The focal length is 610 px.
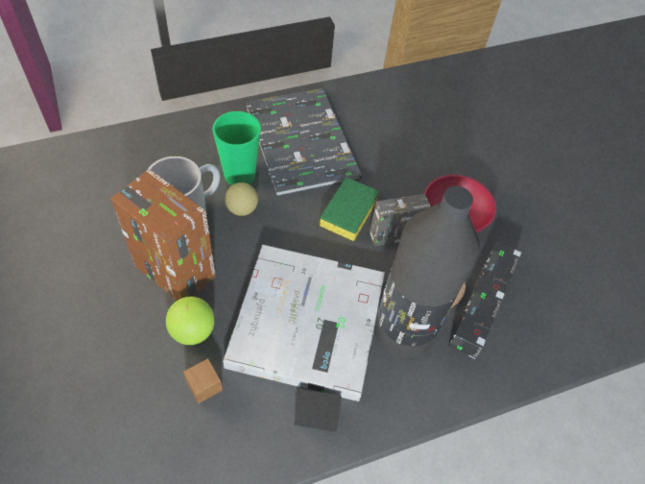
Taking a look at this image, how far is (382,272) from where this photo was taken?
0.906 meters

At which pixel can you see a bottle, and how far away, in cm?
[427,275], 67.8 cm

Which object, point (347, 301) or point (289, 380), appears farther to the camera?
point (347, 301)

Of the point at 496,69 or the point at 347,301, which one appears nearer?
the point at 347,301

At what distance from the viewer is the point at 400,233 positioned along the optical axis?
950mm

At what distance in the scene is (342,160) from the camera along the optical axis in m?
1.042

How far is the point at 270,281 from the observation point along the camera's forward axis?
88.4 cm

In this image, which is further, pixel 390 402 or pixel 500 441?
pixel 500 441

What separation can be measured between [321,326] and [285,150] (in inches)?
13.57

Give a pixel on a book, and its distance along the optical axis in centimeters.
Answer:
(302,142), 105.9 centimeters

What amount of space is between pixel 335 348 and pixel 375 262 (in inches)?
6.76

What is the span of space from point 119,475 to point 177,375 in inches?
5.61

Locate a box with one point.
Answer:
[165, 234]

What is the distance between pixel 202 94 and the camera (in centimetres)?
229.5

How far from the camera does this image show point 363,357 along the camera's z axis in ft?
2.719

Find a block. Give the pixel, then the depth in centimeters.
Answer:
[318,410], 78.1 centimeters

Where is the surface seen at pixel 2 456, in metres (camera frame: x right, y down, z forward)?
(-0.398, 0.267, 0.749)

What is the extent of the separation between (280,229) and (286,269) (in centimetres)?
9.4

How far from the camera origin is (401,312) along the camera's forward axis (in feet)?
2.513

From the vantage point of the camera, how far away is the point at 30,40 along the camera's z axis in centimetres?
191.6

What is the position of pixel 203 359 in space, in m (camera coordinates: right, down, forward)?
(-0.165, 0.162, 0.838)
